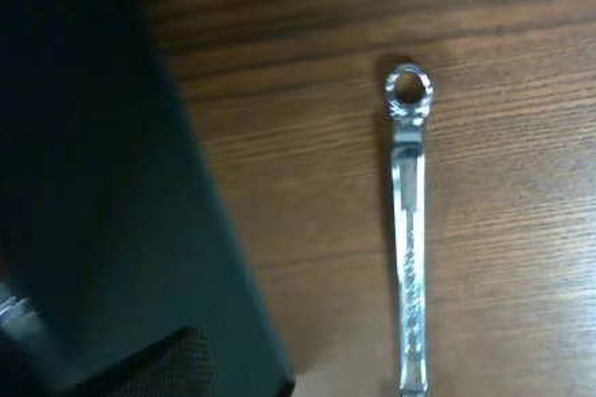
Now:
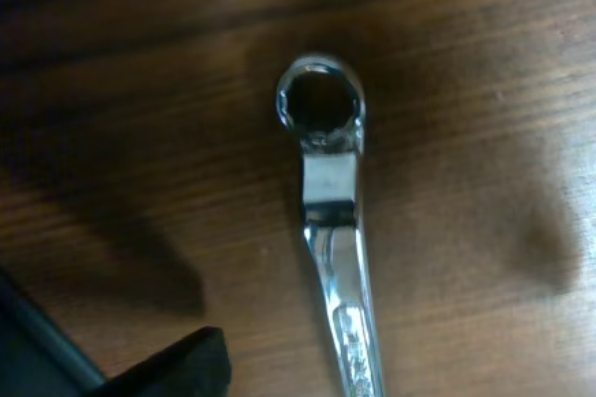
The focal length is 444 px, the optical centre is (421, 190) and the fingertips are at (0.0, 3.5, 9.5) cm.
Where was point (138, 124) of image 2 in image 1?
[310, 98]
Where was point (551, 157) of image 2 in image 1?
[533, 132]
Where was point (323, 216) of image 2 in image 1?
[402, 150]
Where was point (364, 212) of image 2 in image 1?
[423, 158]
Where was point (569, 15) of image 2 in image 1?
[541, 53]
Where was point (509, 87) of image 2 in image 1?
[508, 89]
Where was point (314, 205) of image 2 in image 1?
[399, 143]
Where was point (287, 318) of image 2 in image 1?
[367, 229]
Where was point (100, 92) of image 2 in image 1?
[295, 79]
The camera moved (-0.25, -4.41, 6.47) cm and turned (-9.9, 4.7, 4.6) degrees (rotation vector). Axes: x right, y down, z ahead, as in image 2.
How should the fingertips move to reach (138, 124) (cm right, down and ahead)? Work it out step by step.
Match in image 1: (310, 98)
Lens distortion: small
Corrected for the turn = (310, 98) rotated by (9.9, -4.7, -4.6) degrees = (253, 22)
Disparity in x = 253 - 138 = 115 px
Pixels from centre = 253 - 421 = -168 px
Depth = (focal length · move right - pixels from centre · move ahead) / disparity = (444 · (-0.25) - (-168) · 6.47) / 115 = (-111 - (-1086.96)) / 115 = 975.96 / 115 = 8.5 cm
Right of the camera = (x - centre x) · depth / focal length = (138 - 421) · 8.5 / 444 = -5.4 cm
Down from the camera = (y - centre y) · depth / focal length = (124 - 190) · 8.5 / 444 = -1.3 cm
Offset = (right, down, depth) - fingertips = (-5.4, -1.3, 8.5) - (0.0, 3.5, 9.5) = (-5.4, -4.8, -1.0) cm
Would the fingertips close on that exact spot? no
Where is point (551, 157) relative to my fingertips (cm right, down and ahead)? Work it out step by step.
Match in image 1: (533, 132)
Lens distortion: small
Corrected for the turn = (533, 132) rotated by (9.9, -4.7, -4.6) degrees = (490, 45)
Disparity in y = 45 - 157 = -112 px
Pixels from centre = 45 - 190 = -145 px
Depth = (focal length · move down - pixels from centre · move ahead) / disparity = (444 · (-4.41) - (-145) · 6.47) / (-112) = (-1958.04 - (-938.15)) / (-112) = -1019.89 / (-112) = 9.1 cm
Right of the camera = (x - centre x) · depth / focal length = (551 - 421) · 9.1 / 444 = 2.7 cm
Down from the camera = (y - centre y) · depth / focal length = (157 - 190) · 9.1 / 444 = -0.7 cm
Offset = (right, down, depth) - fingertips = (2.7, -0.7, 9.1) - (0.0, 3.5, 9.5) = (2.7, -4.2, -0.4) cm
Would the fingertips close on that exact spot? no
